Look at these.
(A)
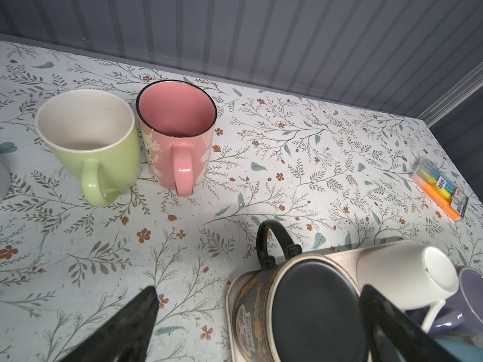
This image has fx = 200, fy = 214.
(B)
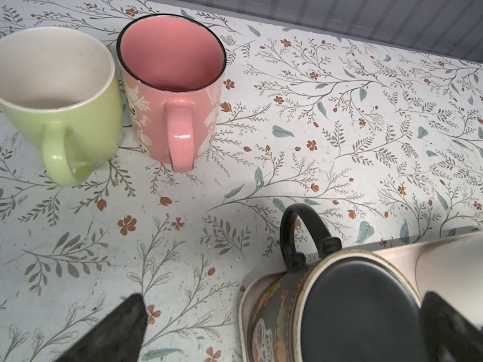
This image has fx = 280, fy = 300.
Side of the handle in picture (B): left.
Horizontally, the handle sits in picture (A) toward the left.
